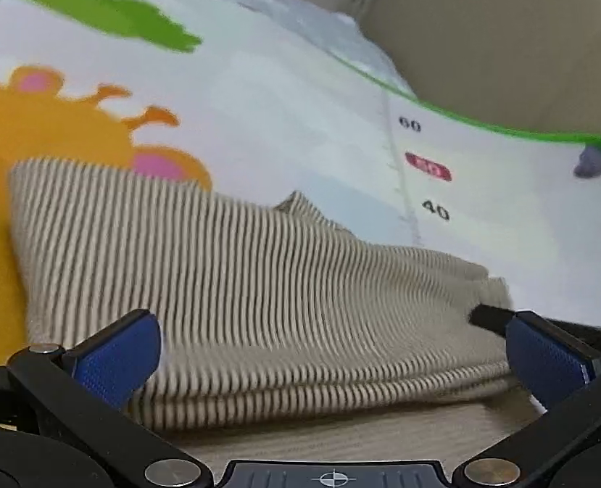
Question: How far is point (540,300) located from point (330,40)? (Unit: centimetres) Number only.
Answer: 62.8

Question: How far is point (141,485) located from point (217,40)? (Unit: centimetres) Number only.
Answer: 59.2

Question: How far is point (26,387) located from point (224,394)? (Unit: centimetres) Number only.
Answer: 10.1

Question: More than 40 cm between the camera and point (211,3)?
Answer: Yes

